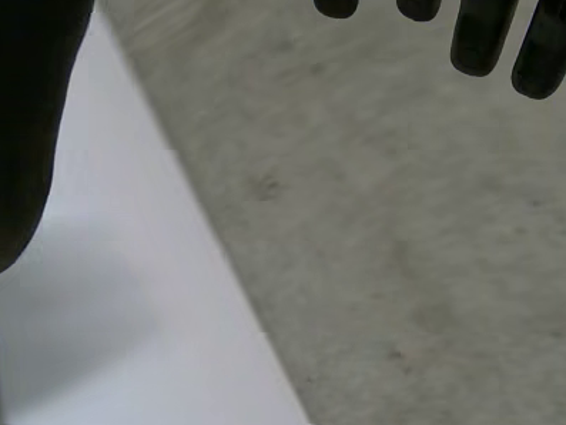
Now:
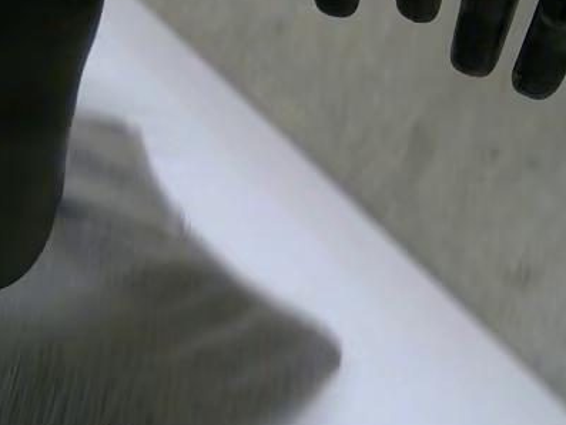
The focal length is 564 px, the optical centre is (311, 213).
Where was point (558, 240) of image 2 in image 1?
[313, 159]
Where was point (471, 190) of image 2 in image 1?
[247, 78]
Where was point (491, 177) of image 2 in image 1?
[271, 71]
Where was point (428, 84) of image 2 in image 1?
out of view
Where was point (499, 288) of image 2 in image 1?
[240, 192]
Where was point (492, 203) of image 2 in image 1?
[263, 99]
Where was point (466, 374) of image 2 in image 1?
[147, 252]
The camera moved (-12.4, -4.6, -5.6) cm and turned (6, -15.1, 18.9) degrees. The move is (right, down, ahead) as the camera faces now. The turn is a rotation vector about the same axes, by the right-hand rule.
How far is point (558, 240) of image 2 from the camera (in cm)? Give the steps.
Match in image 1: (313, 159)
Lens distortion: small
Corrected for the turn = (313, 159) rotated by (-6, 15.1, -18.9) degrees = (454, 194)
Parallax in x = 454 - 558 = -104 px
Pixels from centre = 454 - 311 = 143 px
Depth = (focal length × move right - pixels from centre × move ahead) / parallax = (564 × (-12.4) - 143 × (-5.6)) / (-104) = (-6993.6 - (-800.8)) / (-104) = -6192.8 / (-104) = 59.5 cm
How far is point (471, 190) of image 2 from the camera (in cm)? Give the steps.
Match in image 1: (247, 78)
Lens distortion: small
Corrected for the turn = (247, 78) rotated by (-6, 15.1, -18.9) degrees = (364, 142)
Parallax in x = 364 - 471 = -107 px
Pixels from centre = 364 - 311 = 53 px
Depth = (focal length × move right - pixels from centre × move ahead) / parallax = (564 × (-12.4) - 53 × (-5.6)) / (-107) = (-6993.6 - (-296.8)) / (-107) = -6696.8 / (-107) = 62.6 cm
